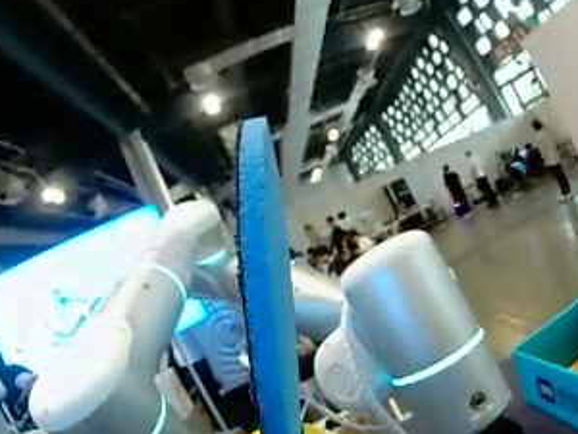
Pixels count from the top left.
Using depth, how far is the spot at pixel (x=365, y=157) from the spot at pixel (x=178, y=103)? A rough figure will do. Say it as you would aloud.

Three hundred seventy centimetres.

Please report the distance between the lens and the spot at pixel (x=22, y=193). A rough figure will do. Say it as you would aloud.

Five hundred sixty-six centimetres.

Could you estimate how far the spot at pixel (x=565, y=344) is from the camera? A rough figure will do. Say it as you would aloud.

Seventy-six centimetres.

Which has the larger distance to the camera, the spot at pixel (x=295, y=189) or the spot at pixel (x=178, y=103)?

The spot at pixel (x=295, y=189).

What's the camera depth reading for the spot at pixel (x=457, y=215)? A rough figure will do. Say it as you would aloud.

Seven hundred twenty-eight centimetres.

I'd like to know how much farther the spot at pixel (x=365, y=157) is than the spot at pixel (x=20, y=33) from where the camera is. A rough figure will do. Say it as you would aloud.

Four hundred twenty-five centimetres.

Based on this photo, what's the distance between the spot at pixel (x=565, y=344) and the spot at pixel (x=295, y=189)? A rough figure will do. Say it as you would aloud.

Seven hundred four centimetres.

